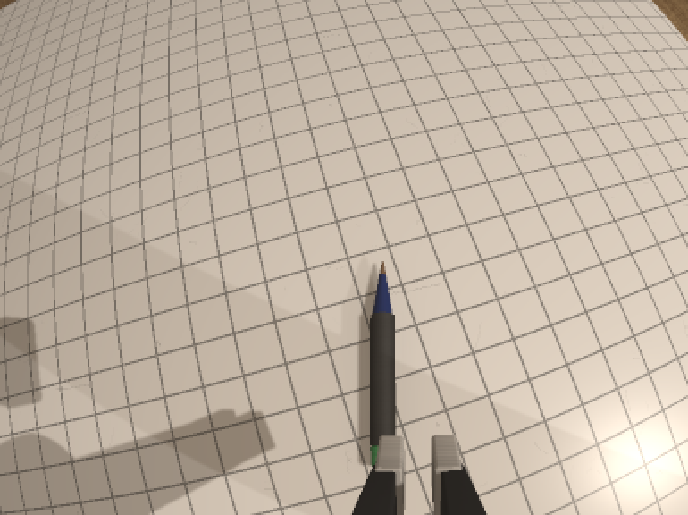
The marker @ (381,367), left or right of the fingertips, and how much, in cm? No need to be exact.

left by 2 centimetres

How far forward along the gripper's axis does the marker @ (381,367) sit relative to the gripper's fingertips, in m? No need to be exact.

0.10 metres

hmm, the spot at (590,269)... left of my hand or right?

right

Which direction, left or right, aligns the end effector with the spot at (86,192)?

left

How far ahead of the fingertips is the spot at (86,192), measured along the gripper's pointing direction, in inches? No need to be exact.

6 inches

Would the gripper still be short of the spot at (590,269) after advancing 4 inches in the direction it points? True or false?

true

